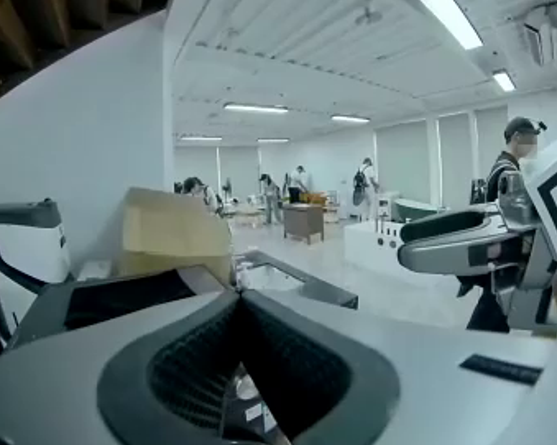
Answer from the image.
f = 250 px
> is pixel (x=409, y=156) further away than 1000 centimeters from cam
No.
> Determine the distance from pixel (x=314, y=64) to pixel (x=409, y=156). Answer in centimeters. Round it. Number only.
377
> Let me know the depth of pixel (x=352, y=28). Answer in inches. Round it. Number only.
77
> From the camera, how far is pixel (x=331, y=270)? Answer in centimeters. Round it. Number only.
371
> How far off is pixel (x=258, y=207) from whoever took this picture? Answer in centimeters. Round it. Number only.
606
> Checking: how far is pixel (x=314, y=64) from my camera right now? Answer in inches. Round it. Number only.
110
